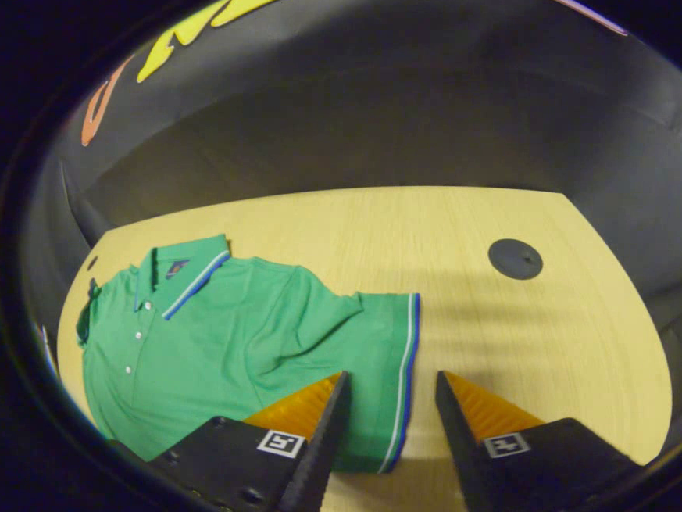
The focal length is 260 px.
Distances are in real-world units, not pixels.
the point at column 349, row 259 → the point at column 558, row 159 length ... 29.4 cm
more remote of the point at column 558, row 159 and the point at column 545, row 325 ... The point at column 558, row 159
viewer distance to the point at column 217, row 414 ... 13.0 cm
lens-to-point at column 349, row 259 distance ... 21.9 cm
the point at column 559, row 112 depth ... 14.4 cm
